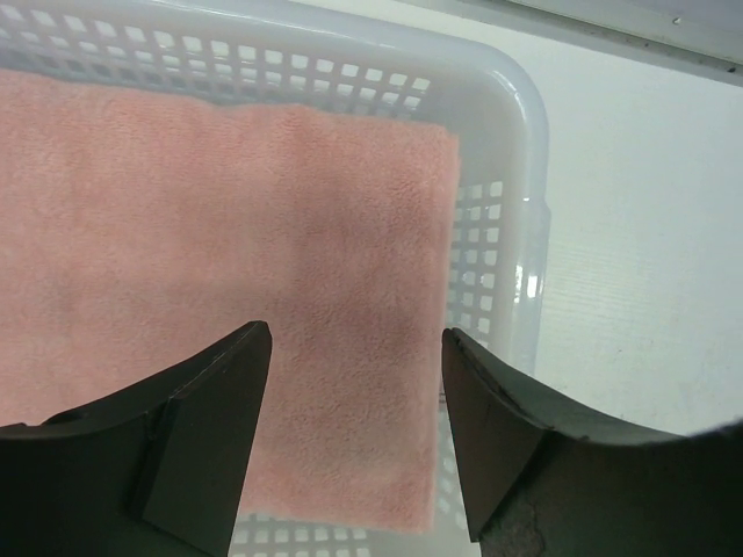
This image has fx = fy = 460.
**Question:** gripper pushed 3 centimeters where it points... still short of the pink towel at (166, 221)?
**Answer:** Yes

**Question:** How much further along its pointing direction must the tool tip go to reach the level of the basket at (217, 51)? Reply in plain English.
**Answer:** Projected onto the approach axis, the distance from the fingertips to the basket comes to 10.2 centimeters.

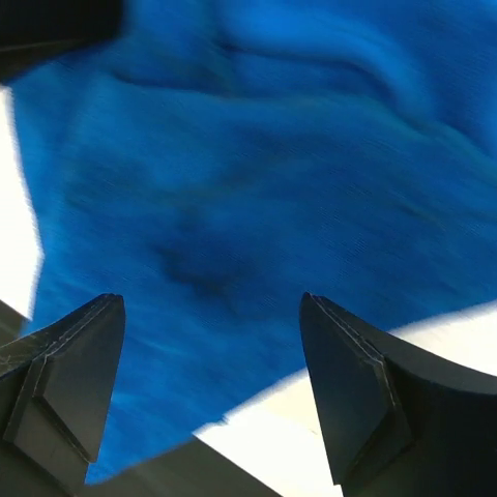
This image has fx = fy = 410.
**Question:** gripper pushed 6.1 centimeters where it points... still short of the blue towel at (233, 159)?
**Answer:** No

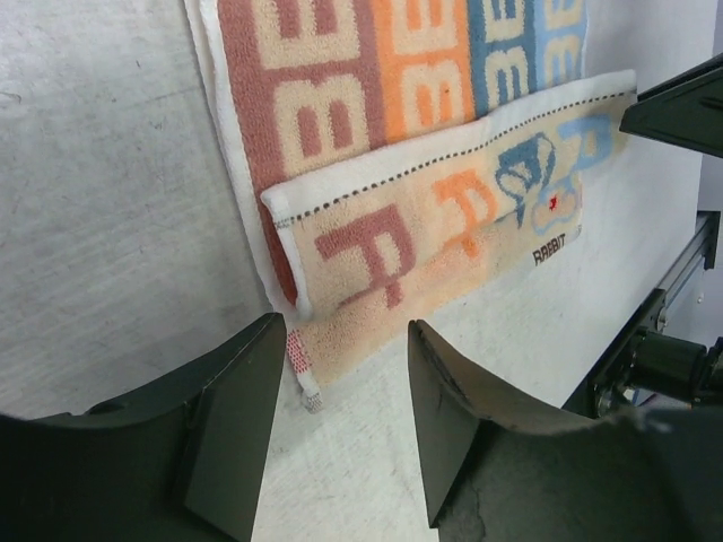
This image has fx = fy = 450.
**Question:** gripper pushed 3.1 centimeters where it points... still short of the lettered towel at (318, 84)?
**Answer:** Yes

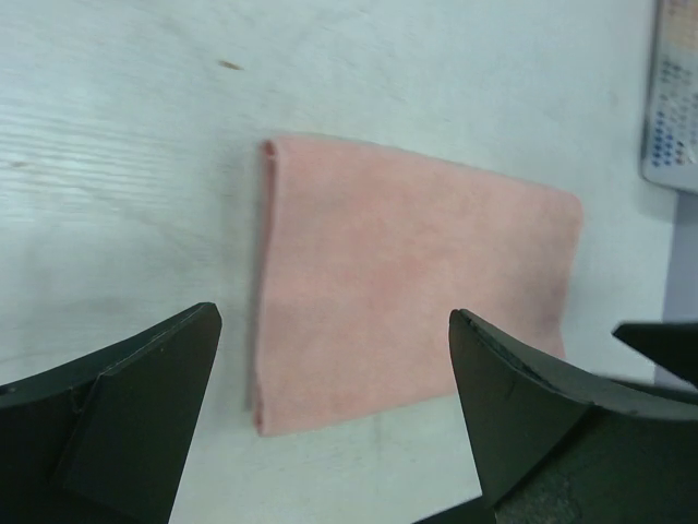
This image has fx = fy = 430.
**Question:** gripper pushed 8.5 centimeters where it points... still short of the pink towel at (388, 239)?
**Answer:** Yes

